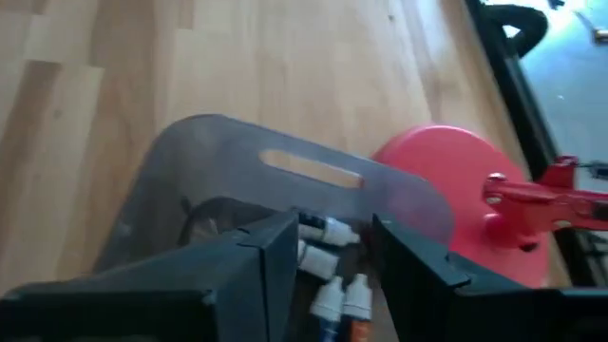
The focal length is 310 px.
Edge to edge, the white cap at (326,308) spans 0.015 m.
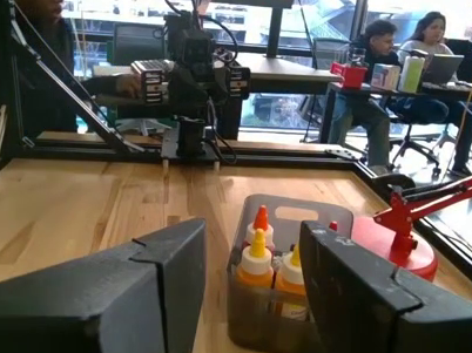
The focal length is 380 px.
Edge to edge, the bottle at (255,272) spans 0.028 m.
